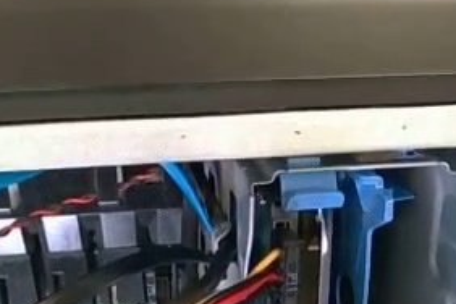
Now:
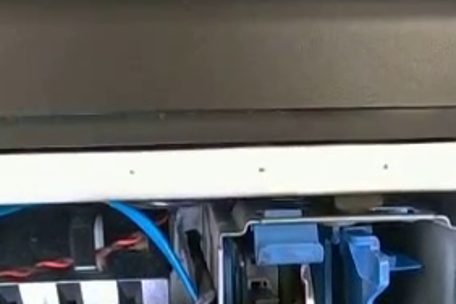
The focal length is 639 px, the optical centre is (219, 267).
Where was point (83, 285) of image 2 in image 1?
[103, 216]
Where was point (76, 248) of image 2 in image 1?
[100, 184]
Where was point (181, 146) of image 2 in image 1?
[226, 111]
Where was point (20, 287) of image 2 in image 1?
[43, 219]
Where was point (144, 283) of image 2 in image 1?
[159, 213]
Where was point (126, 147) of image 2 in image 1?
[177, 114]
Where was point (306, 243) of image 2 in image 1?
[329, 192]
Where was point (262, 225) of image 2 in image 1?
[288, 174]
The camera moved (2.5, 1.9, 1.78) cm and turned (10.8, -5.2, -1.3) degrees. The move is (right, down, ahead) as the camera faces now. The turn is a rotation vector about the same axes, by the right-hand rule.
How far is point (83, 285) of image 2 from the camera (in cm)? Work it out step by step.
Same point in image 1: (103, 216)
Lens distortion: small
Corrected for the turn = (103, 216) rotated by (-10.8, 5.2, 1.3) degrees = (162, 335)
Shift in x = 162 - 83 = 79 px
Pixels from centre = 162 - 219 = -57 px
Depth = (focal length * move right - pixels from centre * move ahead) / shift = (639 * 2.5 - (-57) * 1.78) / 79 = (1597.5 - (-101.46)) / 79 = 1698.96 / 79 = 21.5 cm
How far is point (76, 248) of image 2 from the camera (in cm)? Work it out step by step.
Same point in image 1: (100, 184)
Lens distortion: small
Corrected for the turn = (100, 184) rotated by (-10.8, 5.2, 1.3) degrees = (160, 303)
Shift in x = 160 - 76 = 84 px
Pixels from centre = 160 - 219 = -59 px
Depth = (focal length * move right - pixels from centre * move ahead) / shift = (639 * 2.5 - (-59) * 1.78) / 84 = (1597.5 - (-105.02)) / 84 = 1702.52 / 84 = 20.3 cm
